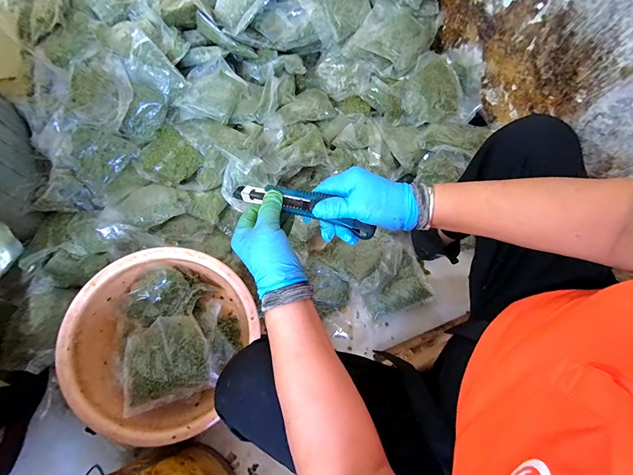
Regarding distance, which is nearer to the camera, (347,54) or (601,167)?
(601,167)

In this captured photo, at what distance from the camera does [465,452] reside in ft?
0.876

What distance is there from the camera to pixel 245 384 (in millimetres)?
361

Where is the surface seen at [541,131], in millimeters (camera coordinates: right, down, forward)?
(327, -154, 447)

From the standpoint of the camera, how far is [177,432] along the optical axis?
0.611 m

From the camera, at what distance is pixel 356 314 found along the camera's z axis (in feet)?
2.644

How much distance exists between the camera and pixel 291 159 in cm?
79.7

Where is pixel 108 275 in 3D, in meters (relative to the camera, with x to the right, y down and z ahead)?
(-0.438, 0.081, 0.648)

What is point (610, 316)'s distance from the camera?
23.4 centimetres

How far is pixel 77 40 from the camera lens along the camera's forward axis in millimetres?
843

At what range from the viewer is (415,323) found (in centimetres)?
81.0

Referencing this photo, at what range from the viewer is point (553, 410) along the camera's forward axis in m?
0.221

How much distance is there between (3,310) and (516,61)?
146.6 centimetres

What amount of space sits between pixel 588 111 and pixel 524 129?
13.07 inches

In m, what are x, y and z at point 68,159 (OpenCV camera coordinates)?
(-0.672, -0.211, 0.833)

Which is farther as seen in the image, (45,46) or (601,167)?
(45,46)

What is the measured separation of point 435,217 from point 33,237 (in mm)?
1053

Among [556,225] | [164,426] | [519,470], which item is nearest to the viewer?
[519,470]

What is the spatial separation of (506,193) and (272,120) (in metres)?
0.668

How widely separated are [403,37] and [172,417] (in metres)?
1.129

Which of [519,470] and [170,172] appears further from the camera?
[170,172]

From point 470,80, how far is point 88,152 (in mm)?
1093

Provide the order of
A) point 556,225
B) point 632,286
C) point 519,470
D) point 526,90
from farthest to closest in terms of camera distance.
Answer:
point 526,90 > point 556,225 > point 632,286 > point 519,470
